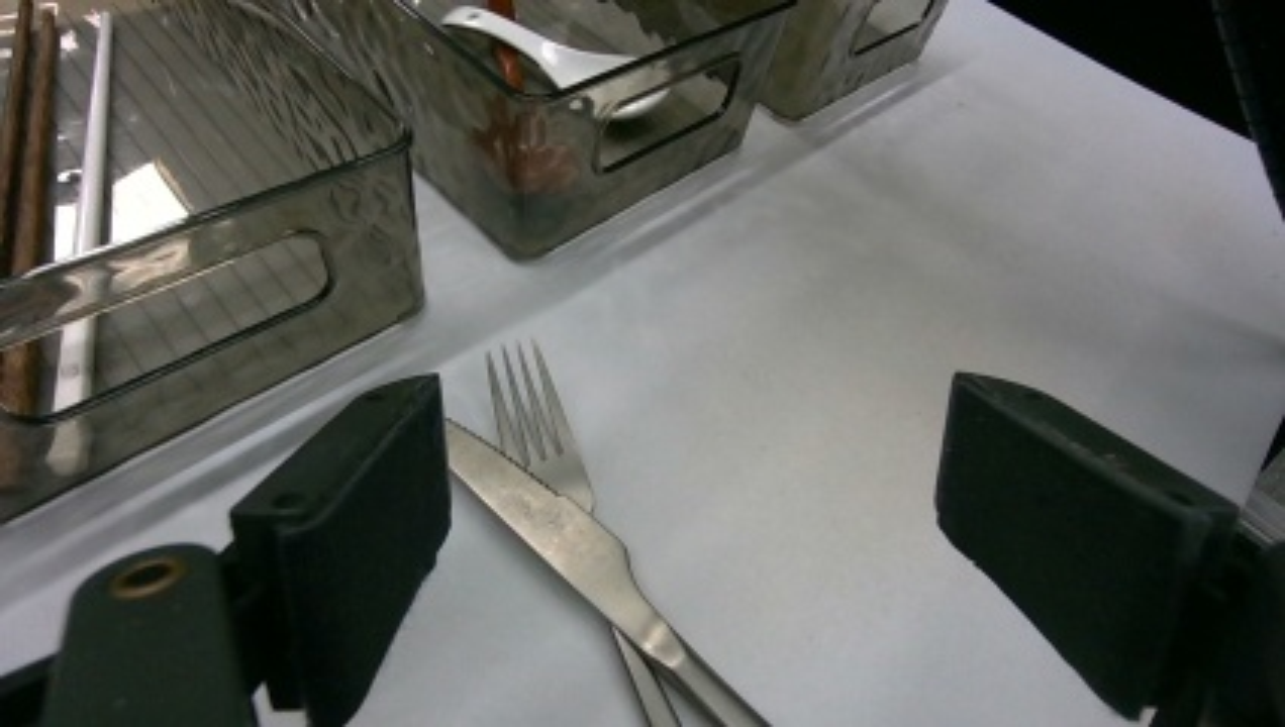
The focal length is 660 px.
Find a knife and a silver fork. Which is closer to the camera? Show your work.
Knife: at (577, 546), depth ≈ 20.3 cm
Silver fork: at (537, 440), depth ≈ 22.5 cm
Compare the depths: 20.3 < 22.5
Closer: knife
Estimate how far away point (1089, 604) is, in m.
0.073
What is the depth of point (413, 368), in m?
0.233
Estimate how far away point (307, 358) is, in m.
0.218
